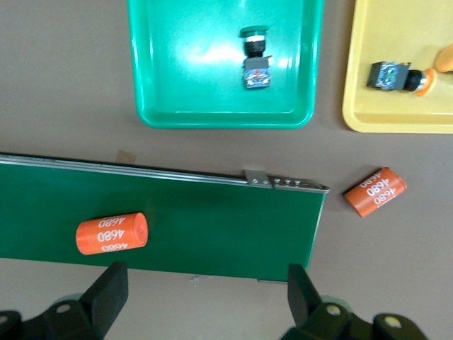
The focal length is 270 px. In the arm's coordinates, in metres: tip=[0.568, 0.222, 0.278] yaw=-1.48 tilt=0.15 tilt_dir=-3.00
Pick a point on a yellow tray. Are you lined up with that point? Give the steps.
Yellow tray: at (400, 31)
Going straight down, the gripper lands at: (218, 162)
Offset right in the picture ≈ 0.261 m
Offset up in the picture ≈ 0.186 m
Picture right, in the arm's axes = (cos(yaw), sin(yaw)) = (cos(-1.48), sin(-1.48)) = (0.091, -0.996)
Picture up, in the arm's axes = (-sin(yaw), cos(yaw)) = (0.996, 0.091)
Move = offset right · picture right + offset up · picture up = 0.261 · (0.091, -0.996) + 0.186 · (0.996, 0.091) = (0.209, -0.243) m
New position = tip + move = (0.568, 0.222) + (0.209, -0.243) = (0.777, -0.021) m
Length of the move = √(0.209² + (-0.243)²) = 0.321 m
Lined up (within 0.02 m)? 0.321 ≥ 0.02, so no
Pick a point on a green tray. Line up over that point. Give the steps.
Green tray: at (187, 44)
Going straight down, the gripper lands at: (218, 162)
Offset right in the picture ≈ -0.038 m
Offset up in the picture ≈ 0.172 m
Picture right, in the arm's axes = (cos(yaw), sin(yaw)) = (cos(-1.48), sin(-1.48)) = (0.091, -0.996)
Picture up, in the arm's axes = (-sin(yaw), cos(yaw)) = (0.996, 0.091)
Move = offset right · picture right + offset up · picture up = -0.038 · (0.091, -0.996) + 0.172 · (0.996, 0.091) = (0.168, 0.053) m
New position = tip + move = (0.568, 0.222) + (0.168, 0.053) = (0.736, 0.275) m
Length of the move = √(0.168² + 0.053²) = 0.176 m
Lined up before moving (within 0.02 m)? 0.176 ≥ 0.02, so no
